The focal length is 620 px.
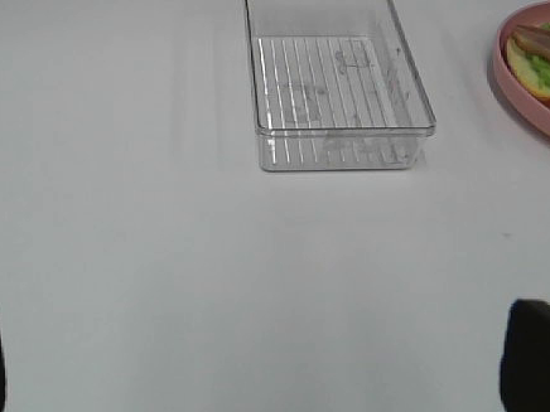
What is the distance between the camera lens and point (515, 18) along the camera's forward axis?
58.4 centimetres

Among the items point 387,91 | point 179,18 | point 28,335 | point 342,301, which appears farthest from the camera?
point 179,18

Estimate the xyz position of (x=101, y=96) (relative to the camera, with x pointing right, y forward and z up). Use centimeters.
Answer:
(-14.6, 51.8, 9.3)

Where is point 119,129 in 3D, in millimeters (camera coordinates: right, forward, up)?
(-125, 495, 62)

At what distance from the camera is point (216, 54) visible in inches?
22.27

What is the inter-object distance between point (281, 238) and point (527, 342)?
32.8cm

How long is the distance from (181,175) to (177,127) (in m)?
0.053

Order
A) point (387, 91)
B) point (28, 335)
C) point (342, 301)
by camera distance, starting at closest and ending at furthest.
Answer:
point (28, 335) → point (342, 301) → point (387, 91)

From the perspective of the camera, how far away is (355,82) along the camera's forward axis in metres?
0.556

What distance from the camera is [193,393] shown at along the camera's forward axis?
364 mm

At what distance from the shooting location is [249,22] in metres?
0.550

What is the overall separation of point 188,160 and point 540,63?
1.038 feet

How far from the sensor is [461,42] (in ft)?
1.985

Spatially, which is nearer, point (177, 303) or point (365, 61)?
point (177, 303)

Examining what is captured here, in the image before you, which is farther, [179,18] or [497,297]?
[179,18]

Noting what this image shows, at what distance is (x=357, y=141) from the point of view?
0.470 metres

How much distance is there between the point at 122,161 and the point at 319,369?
8.52 inches

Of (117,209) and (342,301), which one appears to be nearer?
(342,301)

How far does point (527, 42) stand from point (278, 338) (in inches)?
14.20

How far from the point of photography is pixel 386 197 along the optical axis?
0.472m

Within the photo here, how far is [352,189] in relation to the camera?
475 mm

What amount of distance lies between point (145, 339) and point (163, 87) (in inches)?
9.36

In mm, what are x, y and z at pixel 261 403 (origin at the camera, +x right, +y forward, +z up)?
(-8, 363, -114)
